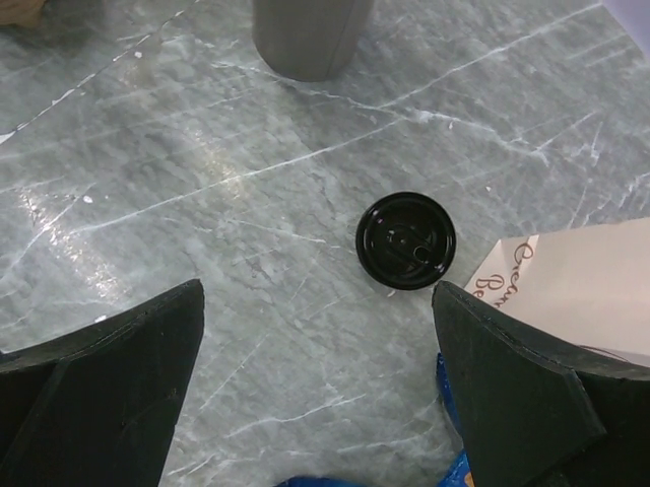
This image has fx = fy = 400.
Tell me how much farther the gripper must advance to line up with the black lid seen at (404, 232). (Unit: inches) 6.6
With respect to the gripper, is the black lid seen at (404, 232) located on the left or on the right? right
